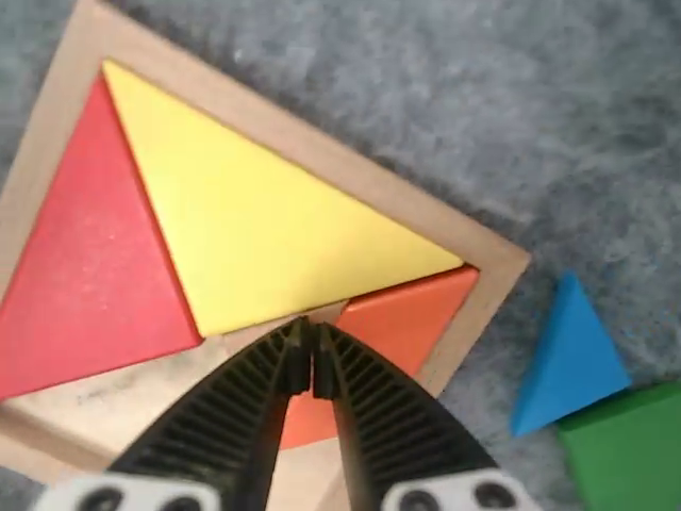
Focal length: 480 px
> Quick one: depth of the blue triangle near (569, 358), in centimetres? Roughly is fine. Number only.
13
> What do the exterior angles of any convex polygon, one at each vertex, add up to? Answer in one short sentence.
They add up to 360 degrees.
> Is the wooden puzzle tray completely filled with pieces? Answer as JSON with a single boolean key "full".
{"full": false}
> What's the camera depth reading for the red triangle near (97, 267), in centimetres? Roughly is fine. Number only.
12
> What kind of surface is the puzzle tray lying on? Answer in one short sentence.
It is lying on a mottled grey surface.
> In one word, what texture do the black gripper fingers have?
Ridged
> Compute the depth of the square wooden tray near (319, 160) in camera coordinates. (Unit: centimetres) Roughly is fine. Number only.
11
